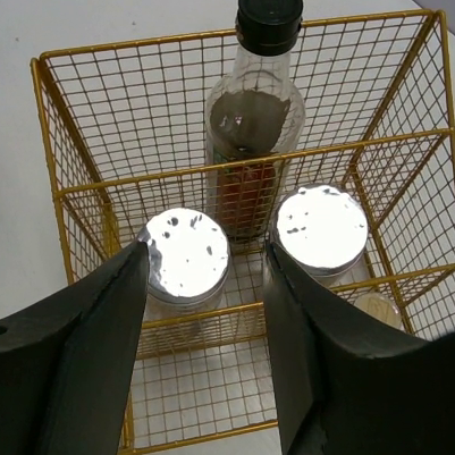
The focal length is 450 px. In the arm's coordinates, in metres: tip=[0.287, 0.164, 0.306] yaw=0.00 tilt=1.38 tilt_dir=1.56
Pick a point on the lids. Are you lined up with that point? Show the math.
Lids: pixel (186, 253)
Going straight down, the gripper lands at: (207, 370)
Offset right in the image: about -0.012 m
Offset up in the image: about 0.042 m
Image right, in the arm's axes = (cos(yaw), sin(yaw)) = (cos(0.00), sin(0.00)) = (1.000, 0.000)
Image up, in the arm's axes = (-sin(yaw), cos(yaw)) = (0.000, 1.000)
Move = offset right * image right + offset up * image up = -0.012 * (1.000, 0.000) + 0.042 * (0.000, 1.000) = (-0.012, 0.042) m
New position = tip + move = (0.287, 0.164) + (-0.012, 0.042) = (0.275, 0.206) m
Distance to move = sqrt((-0.012)^2 + 0.042^2) = 0.044 m
Lined up (within 0.02 m)? 0.044 >= 0.02, so no
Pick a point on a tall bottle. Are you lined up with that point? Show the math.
Tall bottle: pixel (252, 117)
Going straight down, the gripper lands at: (207, 370)
Offset right in the image: about 0.025 m
Offset up in the image: about 0.113 m
Image right, in the arm's axes = (cos(yaw), sin(yaw)) = (cos(0.00), sin(0.00)) = (1.000, 0.000)
Image up, in the arm's axes = (-sin(yaw), cos(yaw)) = (0.000, 1.000)
Move = offset right * image right + offset up * image up = 0.025 * (1.000, 0.000) + 0.113 * (0.000, 1.000) = (0.025, 0.113) m
New position = tip + move = (0.287, 0.164) + (0.025, 0.113) = (0.312, 0.277) m
Distance to move = sqrt(0.025^2 + 0.113^2) = 0.116 m
Lined up (within 0.02 m)? 0.116 >= 0.02, so no
